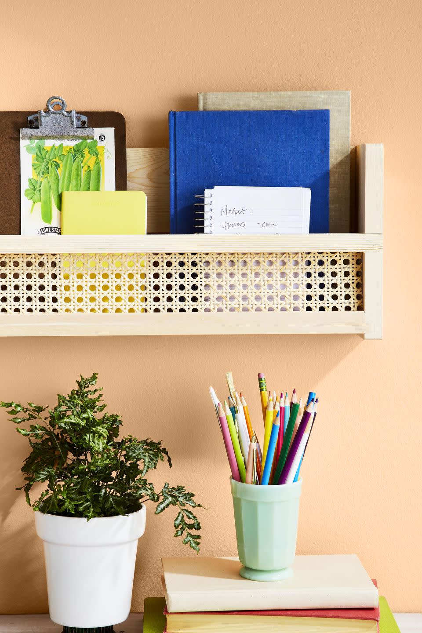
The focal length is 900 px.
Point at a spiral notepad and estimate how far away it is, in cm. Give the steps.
Pixel: (254, 210)
Edge pixels: (196, 211), (310, 208)
Size in the image = √((310 − 196)² + (211 − 208)²) = 114 px
Real size ≈ 10.9 cm
Depth = focal length × real size ÷ size in the image = 900 × 10.9 ÷ 114 = 86.1 cm
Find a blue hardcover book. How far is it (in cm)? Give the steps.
Pixel: (248, 157)
Edge pixels: (169, 161), (329, 153)
Size in the image = √((329 − 169)² + (161 − 153)²) = 160 px
Real size ≈ 15.7 cm
Depth = focal length × real size ÷ size in the image = 900 × 15.7 ÷ 160 = 88.3 cm
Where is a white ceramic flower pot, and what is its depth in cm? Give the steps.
Pixel: (90, 566)
Edge pixels: (84, 627), (94, 518)
Size in the image = √((94 − 84)² + (627 − 518)²) = 109 px
Real size ≈ 10.2 cm
Depth = focal length × real size ÷ size in the image = 900 × 10.2 ÷ 109 = 84.2 cm
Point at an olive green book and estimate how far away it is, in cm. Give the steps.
Pixel: (336, 134)
Edge pixels: (199, 92), (350, 175)
Size in the image = √((350 − 199)² + (175 − 92)²) = 172 px
Real size ≈ 17.3 cm
Depth = focal length × real size ÷ size in the image = 900 × 17.3 ÷ 172 = 90.5 cm
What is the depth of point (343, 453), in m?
0.948
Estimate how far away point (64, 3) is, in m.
0.937
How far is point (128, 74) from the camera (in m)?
0.939
